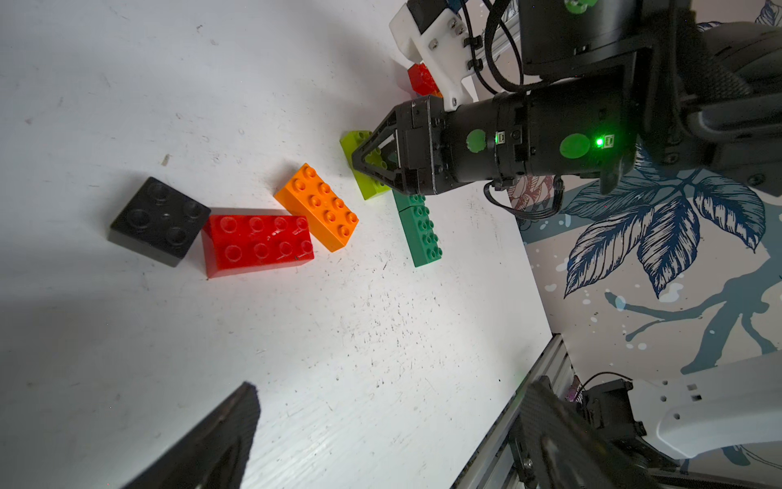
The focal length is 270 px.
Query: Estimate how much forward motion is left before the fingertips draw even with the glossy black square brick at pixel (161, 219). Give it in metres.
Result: 0.067 metres.
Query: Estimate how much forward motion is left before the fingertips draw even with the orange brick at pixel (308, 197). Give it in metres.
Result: 0.139 metres.
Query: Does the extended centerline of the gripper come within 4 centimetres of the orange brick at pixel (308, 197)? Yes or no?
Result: No.
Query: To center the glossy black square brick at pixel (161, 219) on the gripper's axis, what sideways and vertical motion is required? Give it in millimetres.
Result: Left: 117 millimetres; up: 33 millimetres.
